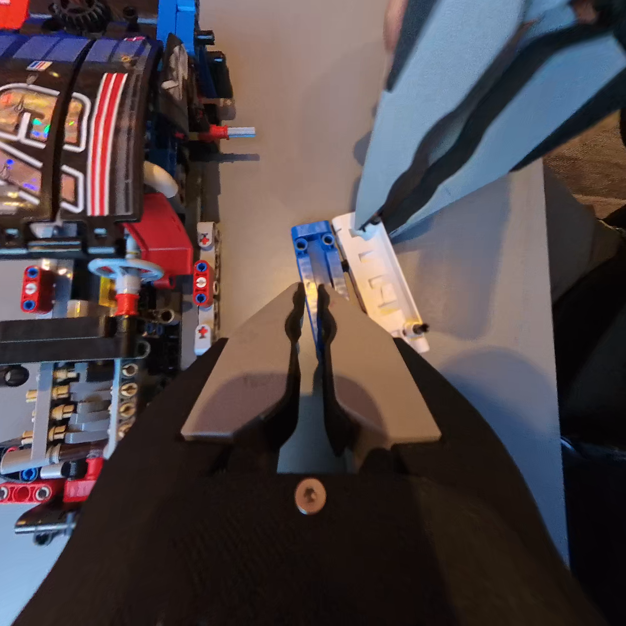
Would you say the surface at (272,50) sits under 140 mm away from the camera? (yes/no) No
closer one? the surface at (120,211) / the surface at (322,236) surface at (120,211)
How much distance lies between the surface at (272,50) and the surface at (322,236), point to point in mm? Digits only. 139
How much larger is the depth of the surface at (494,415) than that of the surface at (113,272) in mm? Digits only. 46
